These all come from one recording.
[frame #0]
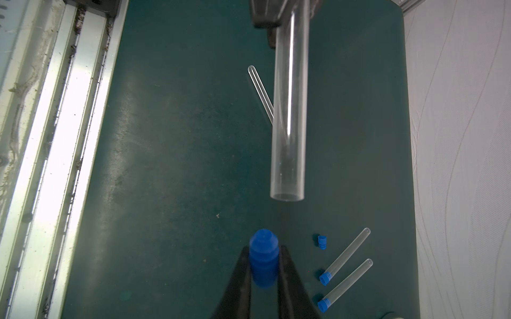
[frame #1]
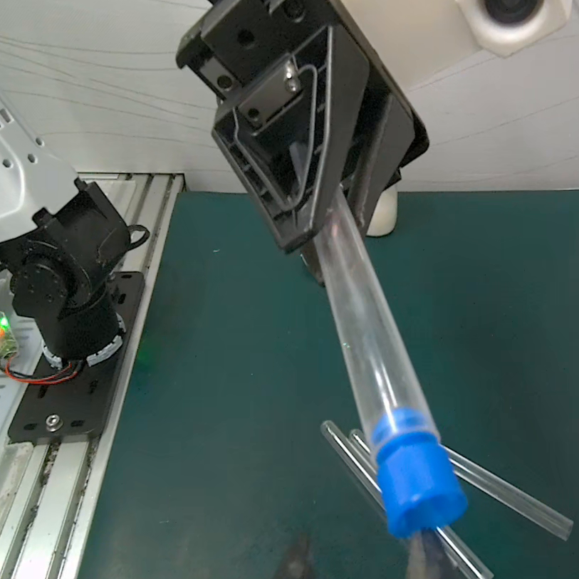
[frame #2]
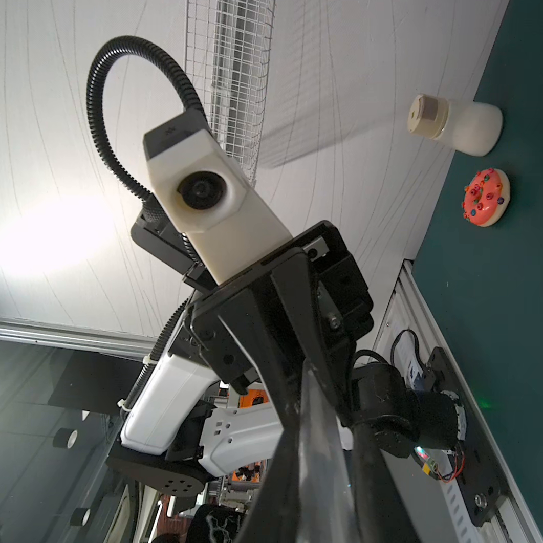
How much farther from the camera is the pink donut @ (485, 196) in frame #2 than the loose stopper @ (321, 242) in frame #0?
6.1 cm
